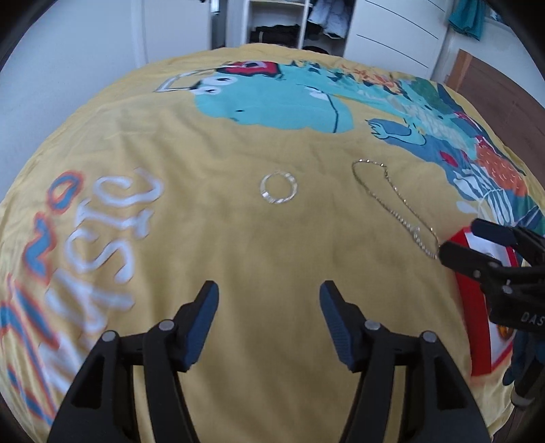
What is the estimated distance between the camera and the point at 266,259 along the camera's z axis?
190 millimetres

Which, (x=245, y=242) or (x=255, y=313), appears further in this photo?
(x=245, y=242)

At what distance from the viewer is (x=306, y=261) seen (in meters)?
0.193

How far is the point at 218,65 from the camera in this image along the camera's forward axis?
1.674ft

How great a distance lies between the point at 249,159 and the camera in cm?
25.6

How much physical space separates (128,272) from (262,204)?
153 millimetres

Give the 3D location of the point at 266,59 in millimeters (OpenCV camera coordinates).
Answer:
(-11, -601, 558)

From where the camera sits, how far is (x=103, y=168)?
8.80 inches

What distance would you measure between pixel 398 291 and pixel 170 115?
1.402 ft

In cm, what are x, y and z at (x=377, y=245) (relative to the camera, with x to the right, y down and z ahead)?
(11.9, 1.7, 20.9)

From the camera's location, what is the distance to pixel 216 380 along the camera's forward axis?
12.7 centimetres

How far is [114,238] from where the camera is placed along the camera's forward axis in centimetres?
17.5

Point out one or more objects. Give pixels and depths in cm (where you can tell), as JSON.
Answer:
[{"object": "shiny metal bangle", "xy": [278, 186]}, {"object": "bed cover", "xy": [272, 258], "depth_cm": 19.2}, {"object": "fine glinting metal chain", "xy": [391, 204]}]

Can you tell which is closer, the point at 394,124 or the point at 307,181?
the point at 307,181

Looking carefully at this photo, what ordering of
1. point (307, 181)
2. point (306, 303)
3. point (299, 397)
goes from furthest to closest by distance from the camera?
point (307, 181), point (306, 303), point (299, 397)

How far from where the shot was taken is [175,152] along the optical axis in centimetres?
25.2

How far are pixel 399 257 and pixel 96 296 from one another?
316 millimetres

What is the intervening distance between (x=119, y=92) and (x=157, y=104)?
0.955ft
